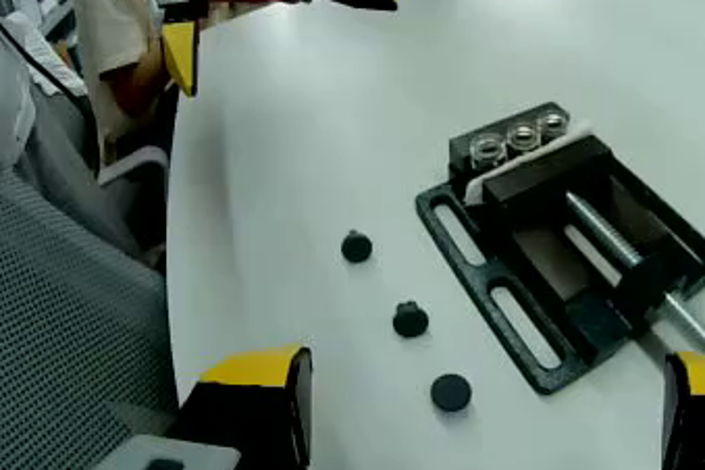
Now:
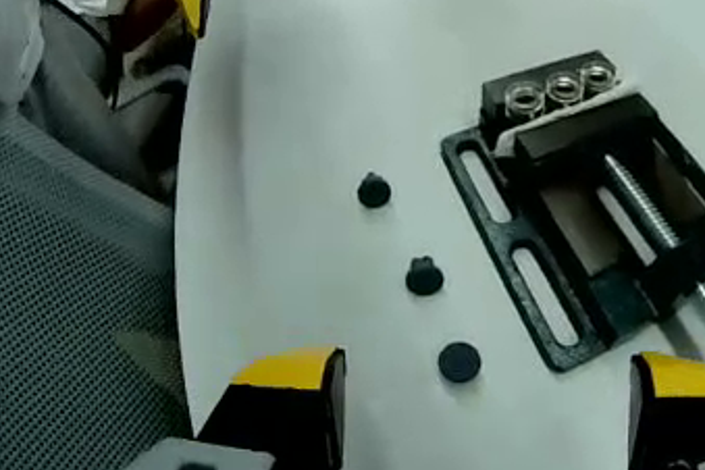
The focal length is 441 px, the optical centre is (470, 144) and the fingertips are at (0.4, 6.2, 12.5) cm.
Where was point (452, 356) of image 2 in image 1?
[444, 388]
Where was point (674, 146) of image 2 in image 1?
[631, 180]
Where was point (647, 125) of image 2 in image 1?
[604, 163]
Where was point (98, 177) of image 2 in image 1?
[91, 241]
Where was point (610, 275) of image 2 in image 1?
[583, 298]
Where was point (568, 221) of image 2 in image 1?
[540, 257]
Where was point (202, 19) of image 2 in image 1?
[194, 78]
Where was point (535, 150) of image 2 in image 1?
[501, 194]
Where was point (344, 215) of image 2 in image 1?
[329, 270]
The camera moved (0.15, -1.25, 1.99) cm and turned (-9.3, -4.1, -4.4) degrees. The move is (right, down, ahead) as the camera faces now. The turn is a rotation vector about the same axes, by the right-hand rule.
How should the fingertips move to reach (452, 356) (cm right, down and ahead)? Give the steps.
In image 1: (444, 388)
Lens distortion: too large to triangulate
Estimated depth ~ 17.9 cm
Right of the camera ~ -0.8 cm
Down from the camera ~ 9.4 cm
From the fingertips = (right, down, depth) - fingertips = (-0.8, 9.4, 17.9) - (0.4, 6.2, 12.5) = (-1.2, 3.2, 5.4) cm
Would closing now pinch that exact spot? no
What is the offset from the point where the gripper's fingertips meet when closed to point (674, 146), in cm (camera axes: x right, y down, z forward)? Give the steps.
In image 1: (631, 180)
Lens distortion: too large to triangulate
Estimated depth ~ 25.6 cm
Right of the camera ~ 12.8 cm
Down from the camera ~ 0.2 cm
From the fingertips = (right, down, depth) - fingertips = (12.8, 0.2, 25.6) - (0.4, 6.2, 12.5) = (12.4, -6.0, 13.1) cm
Would closing now pinch that exact spot? no
